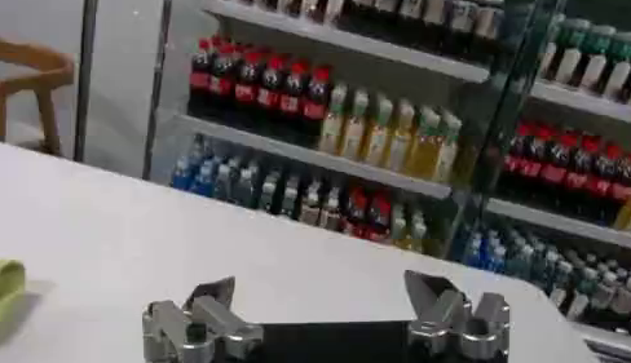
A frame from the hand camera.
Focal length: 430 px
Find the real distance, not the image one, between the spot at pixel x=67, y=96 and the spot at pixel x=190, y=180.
3.3 ft
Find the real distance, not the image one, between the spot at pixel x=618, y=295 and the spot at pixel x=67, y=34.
7.8 ft
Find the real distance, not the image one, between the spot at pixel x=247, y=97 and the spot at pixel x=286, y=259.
2.9 ft
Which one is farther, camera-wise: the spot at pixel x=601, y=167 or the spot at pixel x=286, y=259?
The spot at pixel x=601, y=167
